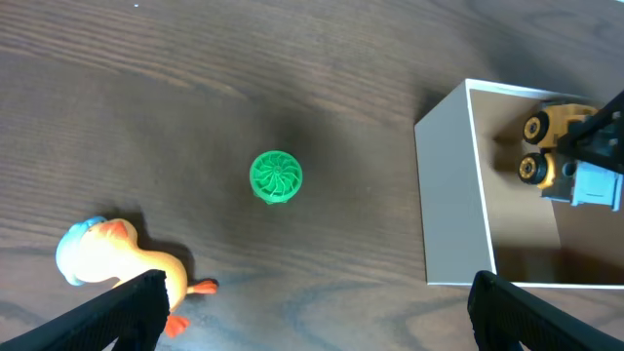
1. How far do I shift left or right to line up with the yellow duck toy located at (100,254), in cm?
16.5 cm left
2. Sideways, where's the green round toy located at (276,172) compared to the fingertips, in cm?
3.7 cm left
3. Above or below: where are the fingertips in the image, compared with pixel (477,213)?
Below
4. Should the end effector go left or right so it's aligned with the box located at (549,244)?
Right
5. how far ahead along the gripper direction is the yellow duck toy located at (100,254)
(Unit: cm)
12.0 cm
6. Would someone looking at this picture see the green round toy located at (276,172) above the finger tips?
Yes
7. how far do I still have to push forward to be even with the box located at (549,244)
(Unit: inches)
9.2 in
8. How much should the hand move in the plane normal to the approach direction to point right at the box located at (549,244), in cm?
28.2 cm right and 16.8 cm down
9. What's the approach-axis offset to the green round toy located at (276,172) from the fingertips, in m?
0.207 m
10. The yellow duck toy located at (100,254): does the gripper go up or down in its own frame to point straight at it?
Down
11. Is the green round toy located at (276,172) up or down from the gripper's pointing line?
Down
